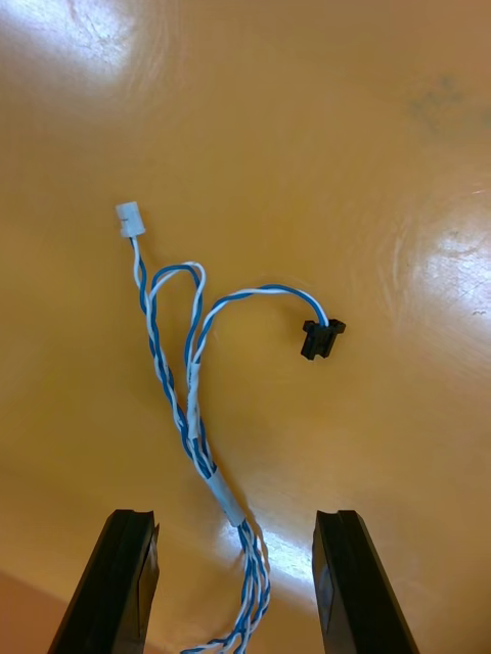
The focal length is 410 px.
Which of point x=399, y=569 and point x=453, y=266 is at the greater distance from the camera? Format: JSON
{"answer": "point x=399, y=569"}
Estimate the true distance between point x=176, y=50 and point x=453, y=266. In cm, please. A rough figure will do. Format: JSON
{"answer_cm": 9}
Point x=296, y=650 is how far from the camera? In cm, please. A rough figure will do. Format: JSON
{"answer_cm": 15}
